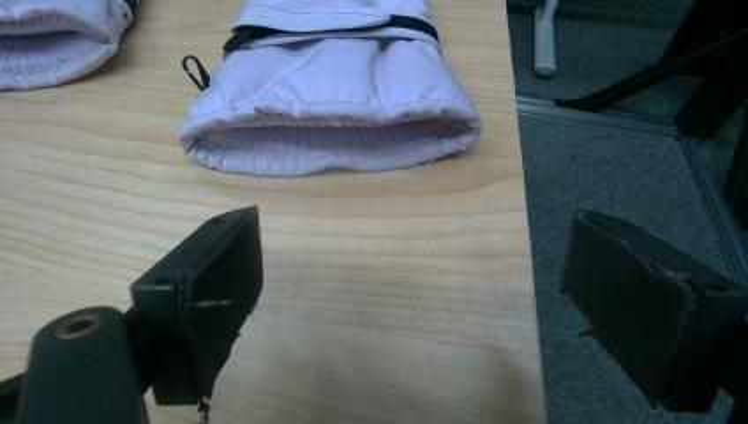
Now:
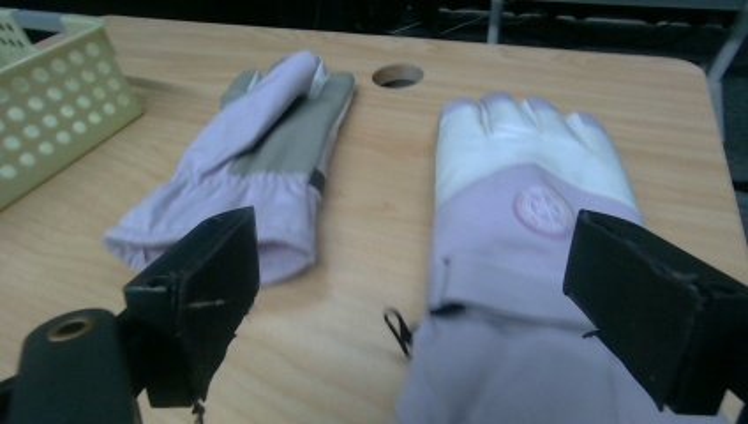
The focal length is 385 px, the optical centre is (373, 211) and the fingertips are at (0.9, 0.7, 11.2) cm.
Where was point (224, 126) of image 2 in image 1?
out of view
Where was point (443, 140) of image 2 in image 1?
out of view
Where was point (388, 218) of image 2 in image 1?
[207, 30]
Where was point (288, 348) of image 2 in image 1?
[91, 124]
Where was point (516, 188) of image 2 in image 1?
out of view
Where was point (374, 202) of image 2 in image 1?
[193, 21]
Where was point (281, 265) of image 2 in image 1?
[81, 58]
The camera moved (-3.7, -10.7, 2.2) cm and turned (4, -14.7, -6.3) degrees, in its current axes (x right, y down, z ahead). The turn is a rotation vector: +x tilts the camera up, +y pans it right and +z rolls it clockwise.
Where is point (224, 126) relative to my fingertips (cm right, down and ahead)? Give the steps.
Match in image 1: out of view, so can't triangulate
Estimated depth ≈ 27.2 cm
Right of the camera = (x − centre x) × depth / focal length = (224 − 373) × 27.2 / 385 = -10.5 cm
Down from the camera = (y − centre y) × depth / focal length = (126 − 211) × 27.2 / 385 = -6.0 cm
From the fingertips = (right, down, depth) − fingertips = (-10.5, -6.0, 27.2) − (0.9, 0.7, 11.2) = (-11.4, -6.7, 16.0) cm
Would closing now pinch that exact spot? no
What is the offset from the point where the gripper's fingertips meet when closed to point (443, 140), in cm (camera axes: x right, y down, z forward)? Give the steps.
Match in image 1: out of view, so can't triangulate
Estimated depth ≈ 24.7 cm
Right of the camera = (x − centre x) × depth / focal length = (443 − 373) × 24.7 / 385 = 4.5 cm
Down from the camera = (y − centre y) × depth / focal length = (140 − 211) × 24.7 / 385 = -4.6 cm
From the fingertips = (right, down, depth) − fingertips = (4.5, -4.6, 24.7) − (0.9, 0.7, 11.2) = (3.6, -5.3, 13.5) cm
Would closing now pinch that exact spot? no
